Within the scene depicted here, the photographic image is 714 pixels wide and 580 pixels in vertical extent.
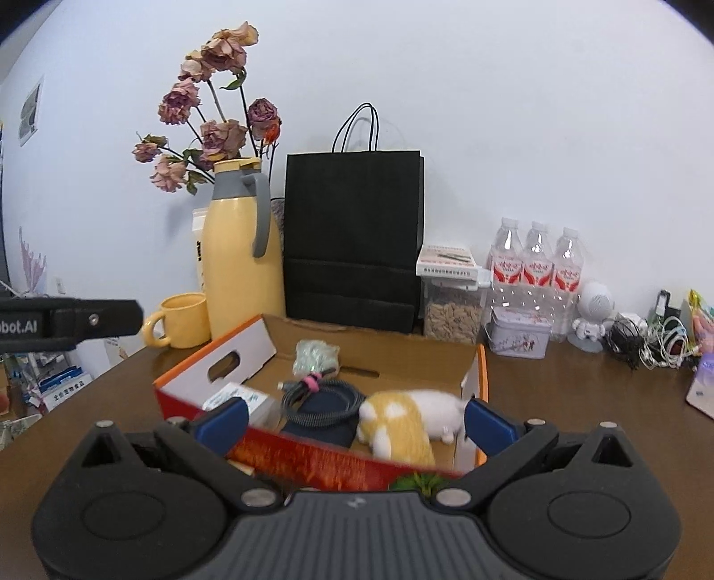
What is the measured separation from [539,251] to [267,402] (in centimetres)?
53.9

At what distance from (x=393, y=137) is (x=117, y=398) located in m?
0.666

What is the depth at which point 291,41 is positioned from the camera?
538mm

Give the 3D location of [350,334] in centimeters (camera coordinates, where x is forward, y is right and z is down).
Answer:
(46.0, -0.9, 1.8)

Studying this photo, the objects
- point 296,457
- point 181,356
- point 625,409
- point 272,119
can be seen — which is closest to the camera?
point 296,457

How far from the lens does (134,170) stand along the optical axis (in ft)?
2.532

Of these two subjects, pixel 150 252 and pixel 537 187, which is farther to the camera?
pixel 150 252

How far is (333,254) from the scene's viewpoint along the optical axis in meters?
0.589

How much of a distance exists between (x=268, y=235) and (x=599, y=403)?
565 mm

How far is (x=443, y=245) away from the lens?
2.081ft

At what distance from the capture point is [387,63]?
0.518 metres

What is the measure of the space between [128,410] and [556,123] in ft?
2.855

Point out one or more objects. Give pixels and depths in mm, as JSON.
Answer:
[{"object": "cardboard box", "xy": [379, 346], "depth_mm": 452}, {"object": "plush toy", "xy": [408, 417], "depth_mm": 304}]

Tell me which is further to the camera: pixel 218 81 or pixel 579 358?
pixel 218 81

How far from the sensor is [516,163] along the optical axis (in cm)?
53.1

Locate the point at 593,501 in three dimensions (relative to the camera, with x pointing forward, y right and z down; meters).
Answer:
(0.045, 0.046, 0.035)

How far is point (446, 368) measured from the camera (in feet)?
1.422

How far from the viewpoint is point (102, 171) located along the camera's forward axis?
81.0 cm
